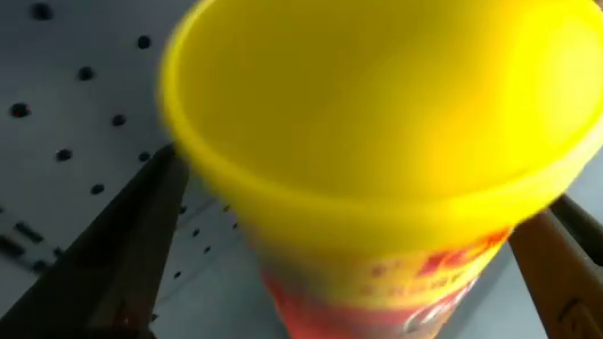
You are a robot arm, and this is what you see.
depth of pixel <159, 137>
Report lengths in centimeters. 19.8cm
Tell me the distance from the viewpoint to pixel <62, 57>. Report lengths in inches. 5.8in
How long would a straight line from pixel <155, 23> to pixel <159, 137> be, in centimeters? 5.8cm
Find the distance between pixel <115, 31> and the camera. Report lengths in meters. 0.156m
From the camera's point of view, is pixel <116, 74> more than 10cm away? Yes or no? yes
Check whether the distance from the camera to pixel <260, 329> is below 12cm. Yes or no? no
